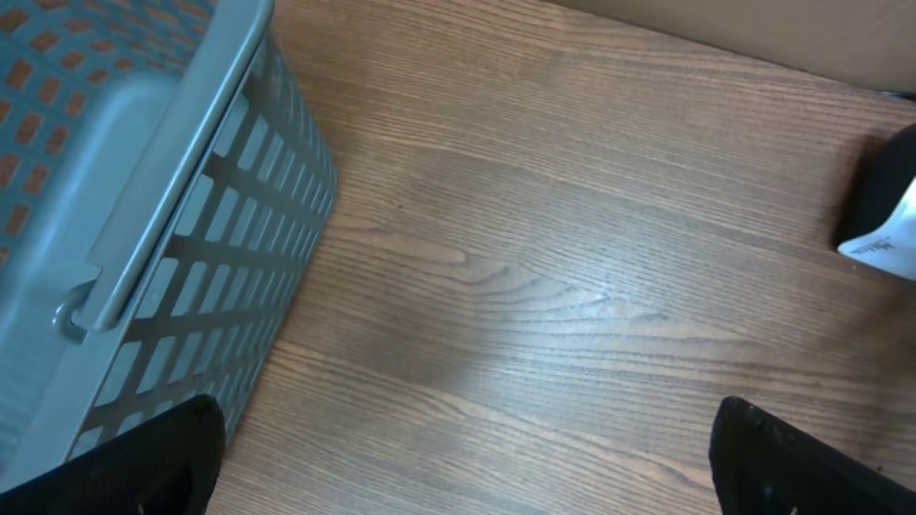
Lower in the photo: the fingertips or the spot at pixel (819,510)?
the spot at pixel (819,510)

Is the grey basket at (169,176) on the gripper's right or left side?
left

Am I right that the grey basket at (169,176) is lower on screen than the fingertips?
no

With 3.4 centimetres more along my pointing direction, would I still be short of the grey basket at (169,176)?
yes

